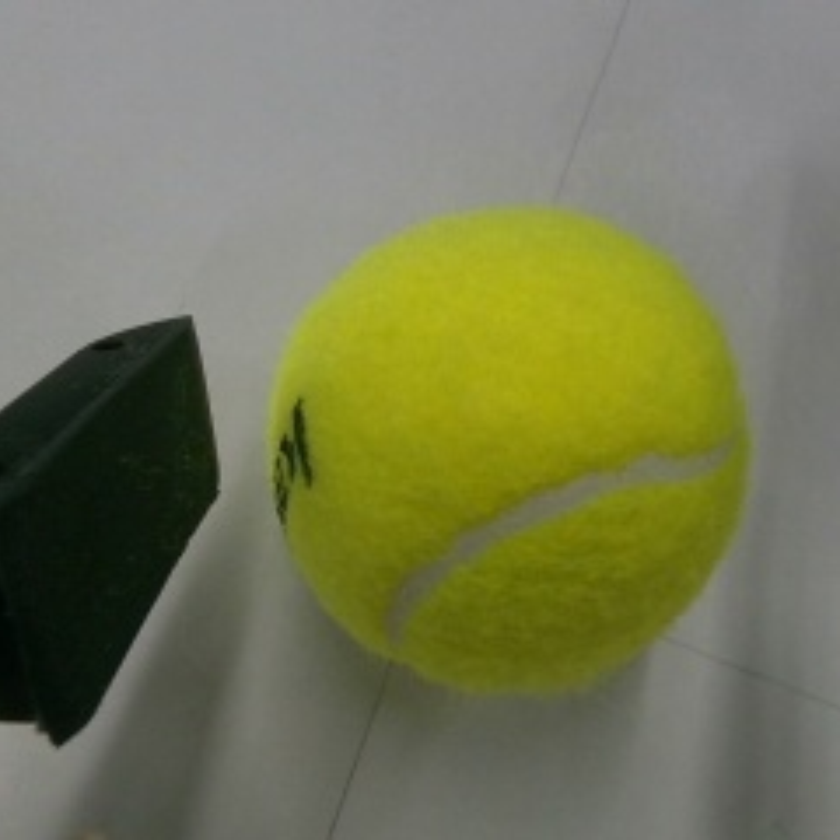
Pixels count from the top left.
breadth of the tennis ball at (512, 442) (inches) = 2.3
